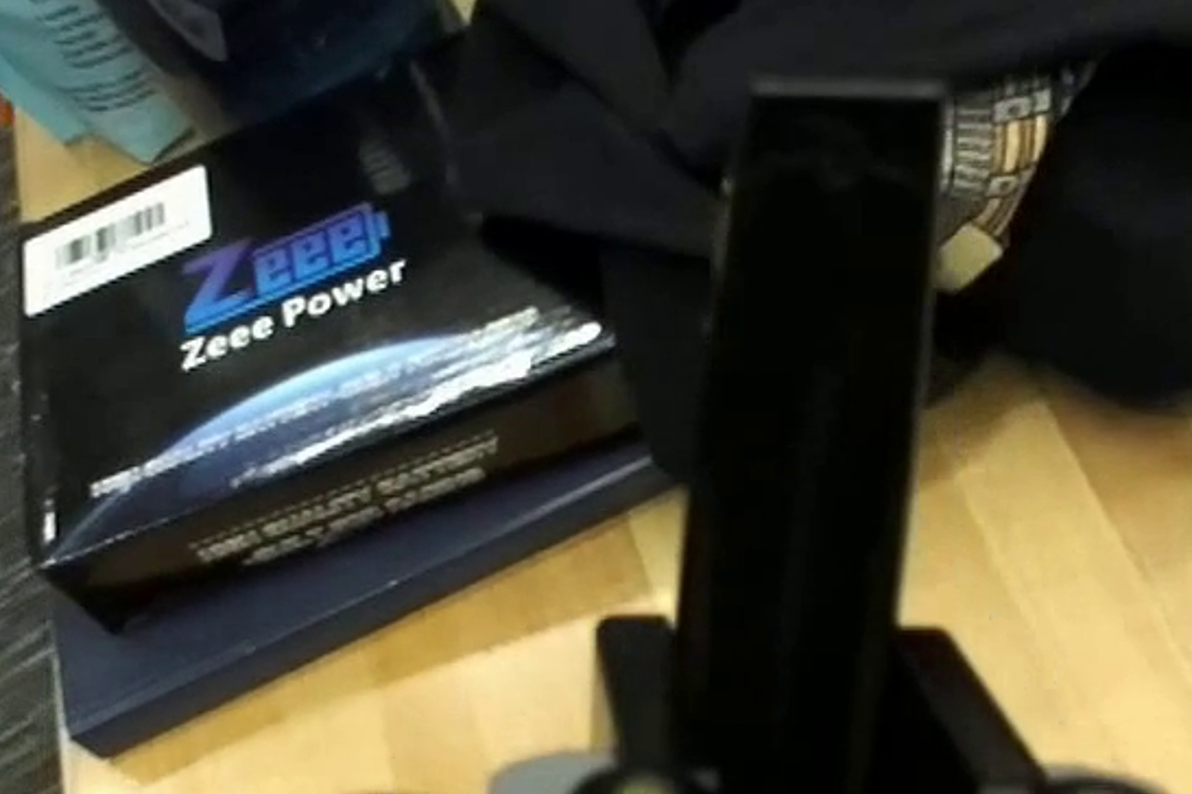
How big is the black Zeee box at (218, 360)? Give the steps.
True size ≈ 14.6 cm
Endpoints: (25, 433), (501, 254)
Size in the image = √((501 − 25)² + (433 − 254)²) = 509 px
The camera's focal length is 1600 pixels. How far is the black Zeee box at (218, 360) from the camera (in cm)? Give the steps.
Depth = focal length × true size ÷ size in the image = 1600 × 14.6 ÷ 509 = 45.9 cm
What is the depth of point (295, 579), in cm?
43.7
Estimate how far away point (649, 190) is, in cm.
35.8
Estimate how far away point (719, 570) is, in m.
0.149
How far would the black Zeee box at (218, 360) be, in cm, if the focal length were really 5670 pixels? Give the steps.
Depth = focal length × true size ÷ size in the image = 5670 × 14.6 ÷ 509 = 162.6 cm
